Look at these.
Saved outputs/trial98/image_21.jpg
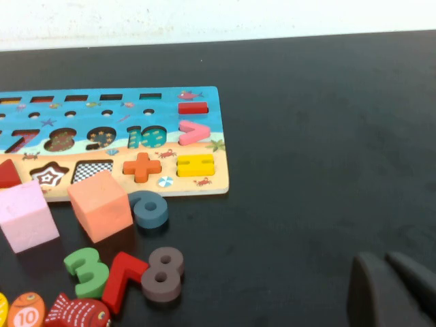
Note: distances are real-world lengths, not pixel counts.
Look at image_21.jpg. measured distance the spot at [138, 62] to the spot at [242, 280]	32.6 cm.
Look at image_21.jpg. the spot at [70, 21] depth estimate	54.9 cm.
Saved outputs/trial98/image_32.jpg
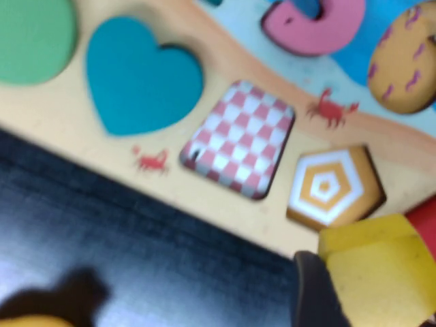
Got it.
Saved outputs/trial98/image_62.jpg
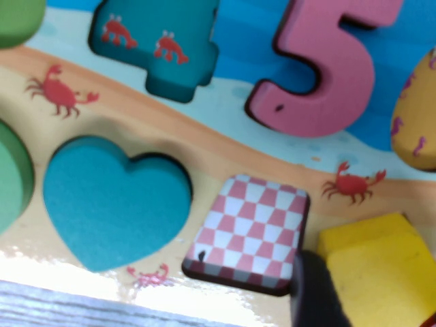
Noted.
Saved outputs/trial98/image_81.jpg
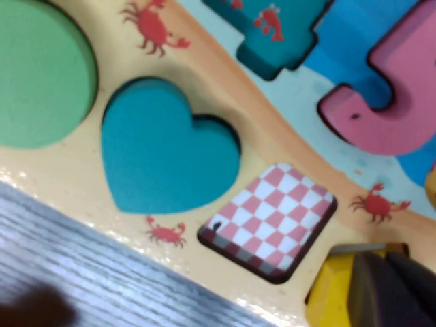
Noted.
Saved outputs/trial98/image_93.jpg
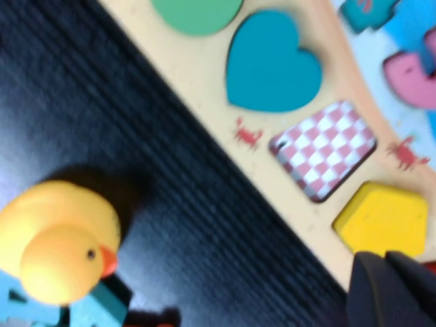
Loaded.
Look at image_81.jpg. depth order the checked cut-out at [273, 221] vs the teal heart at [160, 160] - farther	The checked cut-out.
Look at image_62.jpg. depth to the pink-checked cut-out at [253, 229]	11.2 cm.
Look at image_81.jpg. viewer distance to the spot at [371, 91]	9.9 cm.
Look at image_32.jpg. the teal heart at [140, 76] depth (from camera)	11.5 cm.
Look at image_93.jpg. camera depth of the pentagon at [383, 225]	15.1 cm.
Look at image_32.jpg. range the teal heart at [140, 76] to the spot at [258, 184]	5.2 cm.
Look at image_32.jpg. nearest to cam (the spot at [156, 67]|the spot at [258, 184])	The spot at [156, 67].
